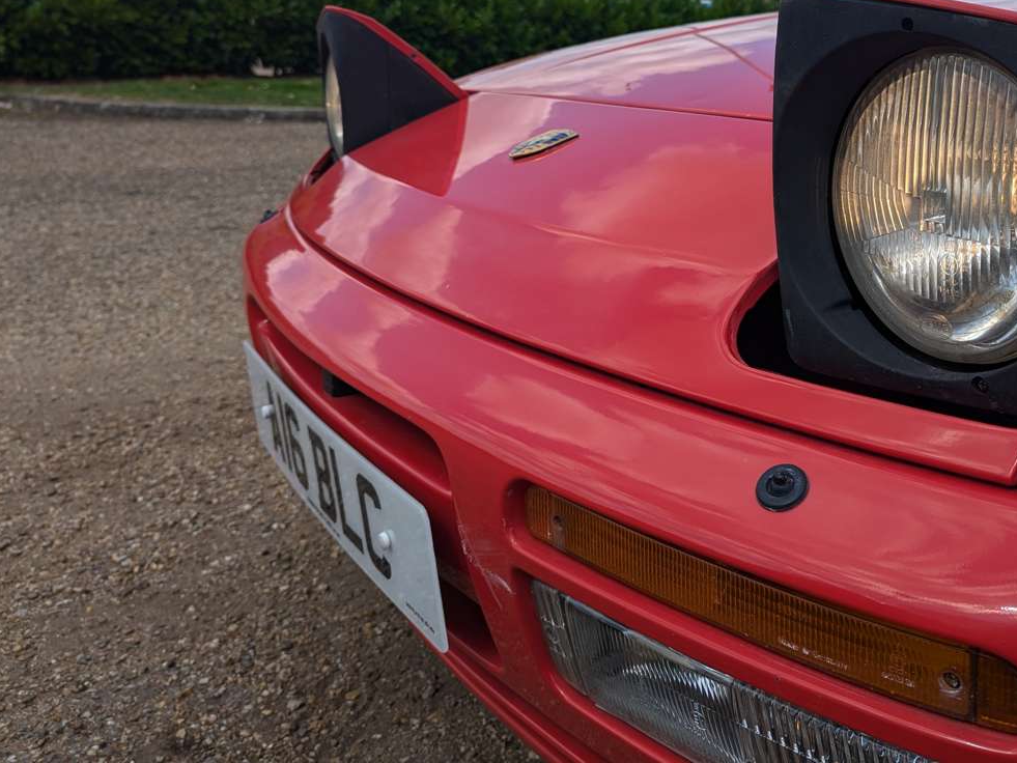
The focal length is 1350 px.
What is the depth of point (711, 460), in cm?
87.8
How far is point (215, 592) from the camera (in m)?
1.67
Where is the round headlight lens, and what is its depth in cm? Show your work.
Location: (960, 207)
Edge pixels: (915, 53), (998, 362)
Span in the image = sqrt((998 - 915)^2 + (362 - 53)^2) = 320 px
Physical span ≈ 20.5 cm
Distance = focal length * physical span / span in the image = 1350 * 20.5 / 320 = 86.5 cm
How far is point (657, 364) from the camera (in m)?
0.97
